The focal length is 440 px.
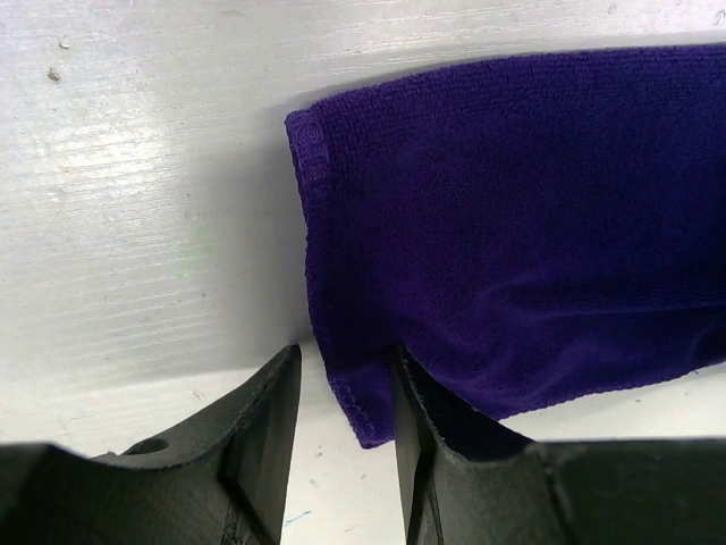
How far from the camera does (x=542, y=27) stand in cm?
10.4

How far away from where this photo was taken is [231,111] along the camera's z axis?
0.100m

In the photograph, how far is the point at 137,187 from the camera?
0.105 meters

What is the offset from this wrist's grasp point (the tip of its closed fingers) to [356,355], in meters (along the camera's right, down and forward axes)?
(0.004, 0.002, -0.001)

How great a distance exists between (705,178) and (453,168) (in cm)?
8.9

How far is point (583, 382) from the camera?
186 millimetres

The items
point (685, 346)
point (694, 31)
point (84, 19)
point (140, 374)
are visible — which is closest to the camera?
point (84, 19)

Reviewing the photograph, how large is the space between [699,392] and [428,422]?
8.99 inches

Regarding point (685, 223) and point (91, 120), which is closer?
point (91, 120)

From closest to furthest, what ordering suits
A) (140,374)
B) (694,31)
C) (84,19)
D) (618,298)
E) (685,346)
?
1. (84,19)
2. (694,31)
3. (140,374)
4. (618,298)
5. (685,346)

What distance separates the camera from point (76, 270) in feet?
0.375

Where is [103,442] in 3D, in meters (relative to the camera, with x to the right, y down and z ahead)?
(-0.094, 0.059, 0.155)

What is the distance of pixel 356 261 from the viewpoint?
0.125 meters

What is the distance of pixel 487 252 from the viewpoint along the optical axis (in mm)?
138

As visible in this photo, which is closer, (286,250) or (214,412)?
(214,412)

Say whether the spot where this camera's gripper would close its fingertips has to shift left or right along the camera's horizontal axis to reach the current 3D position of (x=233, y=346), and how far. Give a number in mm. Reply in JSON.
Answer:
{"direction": "left", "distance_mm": 36}

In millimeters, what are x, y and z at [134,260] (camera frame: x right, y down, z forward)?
(-63, -4, 116)

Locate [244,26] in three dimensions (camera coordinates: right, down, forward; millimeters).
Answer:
(-26, -52, 91)

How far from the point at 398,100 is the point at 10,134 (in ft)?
0.274

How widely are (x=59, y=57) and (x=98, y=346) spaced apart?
0.262 ft

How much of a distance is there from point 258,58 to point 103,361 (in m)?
0.101

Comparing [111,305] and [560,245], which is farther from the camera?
[560,245]

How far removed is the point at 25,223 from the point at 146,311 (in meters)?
0.037

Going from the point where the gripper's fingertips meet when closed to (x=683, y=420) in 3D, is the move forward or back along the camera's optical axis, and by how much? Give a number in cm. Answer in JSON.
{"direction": "forward", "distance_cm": 10.4}

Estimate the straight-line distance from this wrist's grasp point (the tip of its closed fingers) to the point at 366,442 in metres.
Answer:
0.048

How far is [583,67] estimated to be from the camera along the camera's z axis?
10.9 centimetres

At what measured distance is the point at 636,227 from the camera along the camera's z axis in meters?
0.147
